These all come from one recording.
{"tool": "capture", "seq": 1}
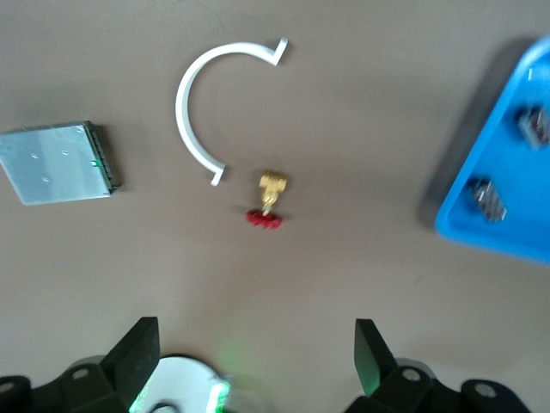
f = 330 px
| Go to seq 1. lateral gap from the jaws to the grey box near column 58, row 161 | 0.273 metres left |
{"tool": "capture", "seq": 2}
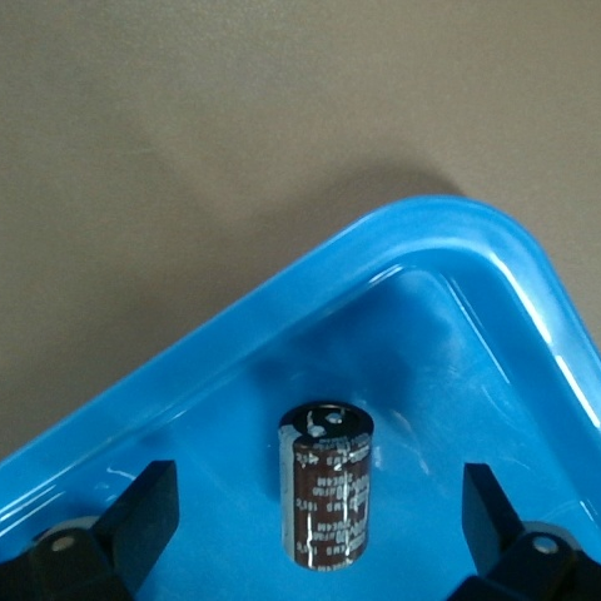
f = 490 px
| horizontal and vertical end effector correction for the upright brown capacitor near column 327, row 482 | 0.003 metres right and 0.011 metres up |
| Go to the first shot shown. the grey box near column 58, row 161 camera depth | 0.427 metres |
